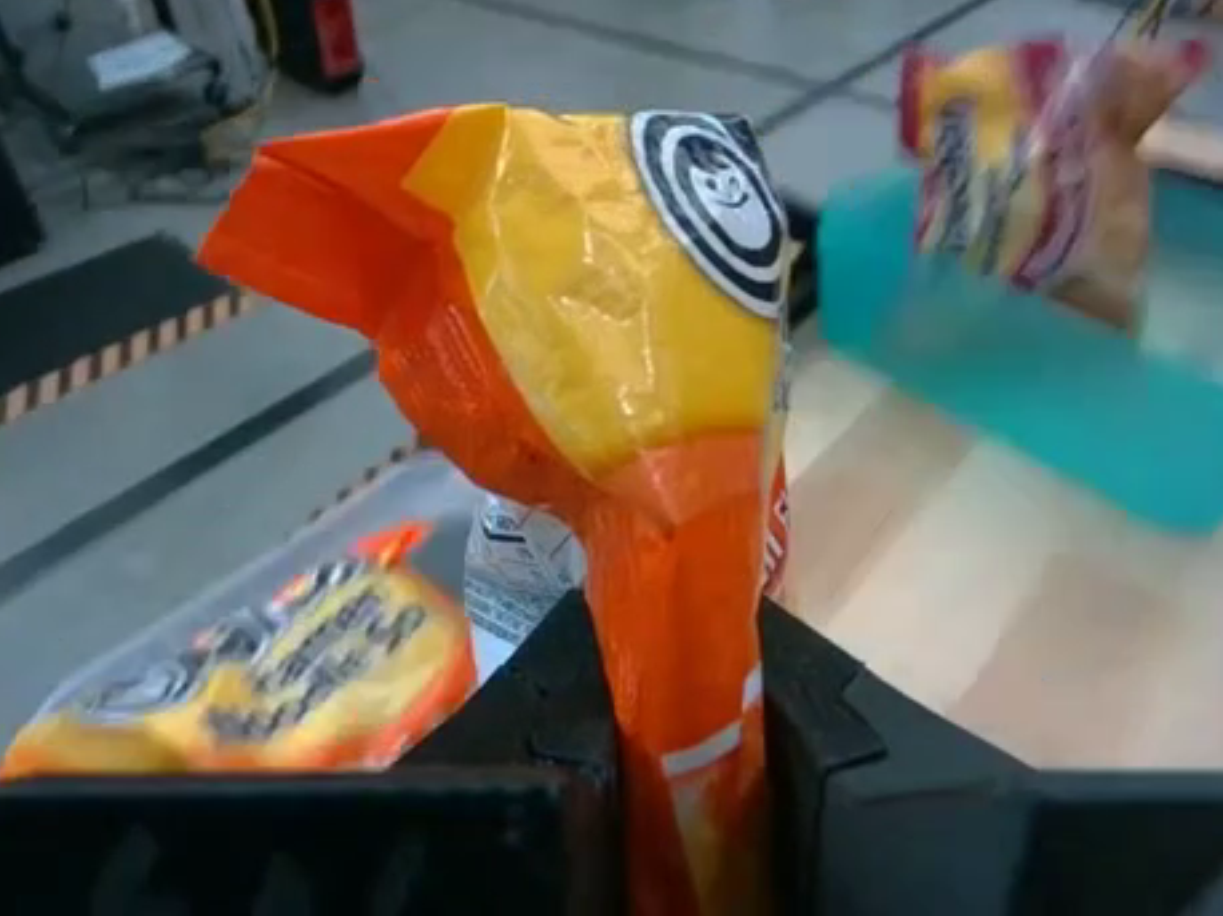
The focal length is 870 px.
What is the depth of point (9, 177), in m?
2.148
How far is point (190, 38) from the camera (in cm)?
293.8
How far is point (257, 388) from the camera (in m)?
1.760
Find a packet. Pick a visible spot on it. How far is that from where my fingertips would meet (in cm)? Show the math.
Where the fingertips would meet: pixel (659, 594), depth ~ 11.0 cm
Packet: pixel (1026, 118), depth ~ 32.9 cm
Ahead = object depth - fingertip depth = 32.9 - 11.0 = 21.9 cm
Right of the fingertips ~ 16.2 cm
Down from the fingertips ~ -14.4 cm
Straight-line distance = sqrt(ahead**2 + right**2 + down**2) = sqrt(21.9**2 + 16.2**2 + (-14.4)**2) = 30.8 cm
